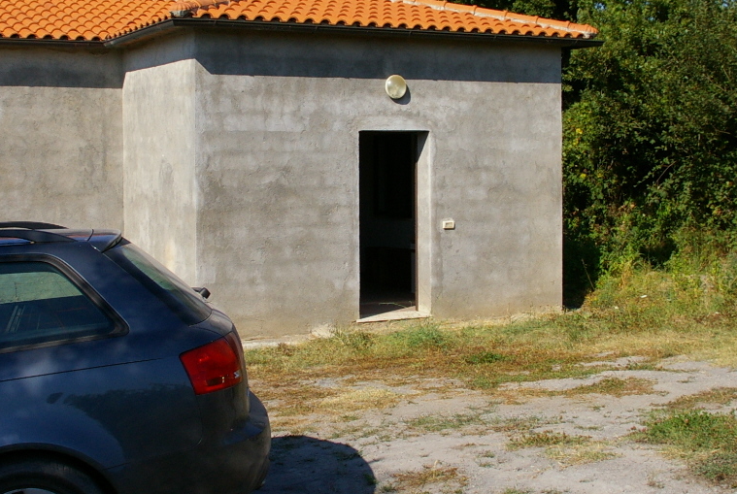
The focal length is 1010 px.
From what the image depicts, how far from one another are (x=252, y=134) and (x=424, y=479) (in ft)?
20.5

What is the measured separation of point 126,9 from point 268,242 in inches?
193

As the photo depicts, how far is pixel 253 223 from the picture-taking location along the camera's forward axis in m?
11.5

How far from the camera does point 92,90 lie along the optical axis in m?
12.9

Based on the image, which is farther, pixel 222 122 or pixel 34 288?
pixel 222 122

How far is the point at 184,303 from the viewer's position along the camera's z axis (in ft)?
15.0

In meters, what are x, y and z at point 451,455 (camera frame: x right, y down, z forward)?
(0.50, 1.28, 6.46)

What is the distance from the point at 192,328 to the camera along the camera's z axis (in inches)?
175

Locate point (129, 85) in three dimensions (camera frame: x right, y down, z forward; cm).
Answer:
(-309, -208, 1282)

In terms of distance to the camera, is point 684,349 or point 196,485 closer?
point 196,485

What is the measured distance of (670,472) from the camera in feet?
19.6

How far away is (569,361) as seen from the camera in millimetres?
9885

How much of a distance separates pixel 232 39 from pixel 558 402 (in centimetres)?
557

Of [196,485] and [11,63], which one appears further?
[11,63]

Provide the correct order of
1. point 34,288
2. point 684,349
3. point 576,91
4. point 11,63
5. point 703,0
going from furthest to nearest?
point 576,91, point 703,0, point 11,63, point 684,349, point 34,288

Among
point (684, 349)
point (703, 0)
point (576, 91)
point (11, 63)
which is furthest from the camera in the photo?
point (576, 91)

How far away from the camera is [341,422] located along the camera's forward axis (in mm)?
7494

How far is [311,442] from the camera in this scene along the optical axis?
22.7ft

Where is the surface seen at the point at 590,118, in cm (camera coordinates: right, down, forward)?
(377, -220, 1751)

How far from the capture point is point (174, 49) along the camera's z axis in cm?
1147

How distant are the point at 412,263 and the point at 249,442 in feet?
36.6

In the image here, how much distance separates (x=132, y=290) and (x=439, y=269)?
840 cm

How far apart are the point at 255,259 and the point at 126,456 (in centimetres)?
745
